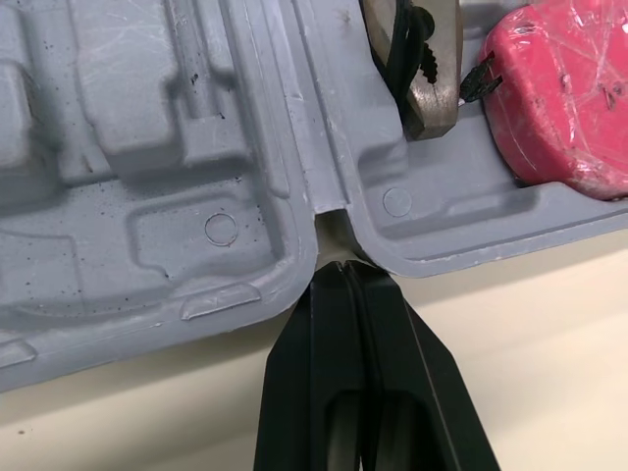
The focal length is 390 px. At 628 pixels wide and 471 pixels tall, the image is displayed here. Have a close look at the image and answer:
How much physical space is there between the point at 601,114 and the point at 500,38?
0.032 meters

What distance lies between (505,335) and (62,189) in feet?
0.392

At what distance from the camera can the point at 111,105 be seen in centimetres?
7.8

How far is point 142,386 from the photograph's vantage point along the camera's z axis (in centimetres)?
8.9

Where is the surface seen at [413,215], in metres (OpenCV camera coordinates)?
(0.026, -0.007, 0.101)

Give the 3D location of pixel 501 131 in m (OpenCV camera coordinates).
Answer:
(0.052, -0.030, 0.105)

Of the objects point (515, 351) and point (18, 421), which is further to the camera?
point (515, 351)

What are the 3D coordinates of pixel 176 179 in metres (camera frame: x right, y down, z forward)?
(-0.032, -0.014, 0.089)

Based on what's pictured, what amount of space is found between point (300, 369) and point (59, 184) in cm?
6.7

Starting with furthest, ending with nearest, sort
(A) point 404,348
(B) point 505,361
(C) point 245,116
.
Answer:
(B) point 505,361 > (C) point 245,116 > (A) point 404,348

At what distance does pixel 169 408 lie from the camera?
0.294 ft

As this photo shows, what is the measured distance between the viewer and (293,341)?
6.9 centimetres

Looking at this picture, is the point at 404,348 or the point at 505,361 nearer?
the point at 404,348

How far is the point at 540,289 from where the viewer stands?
0.112 meters

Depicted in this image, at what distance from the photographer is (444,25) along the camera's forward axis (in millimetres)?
97

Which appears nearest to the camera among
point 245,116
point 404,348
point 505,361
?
point 404,348

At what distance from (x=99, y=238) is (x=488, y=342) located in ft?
0.340

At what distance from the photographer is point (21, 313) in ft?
0.255

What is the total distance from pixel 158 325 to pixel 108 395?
0.103ft

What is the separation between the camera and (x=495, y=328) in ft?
0.354

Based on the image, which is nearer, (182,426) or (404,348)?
(404,348)

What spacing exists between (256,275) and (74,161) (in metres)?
0.049

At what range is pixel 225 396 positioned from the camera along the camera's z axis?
0.302ft
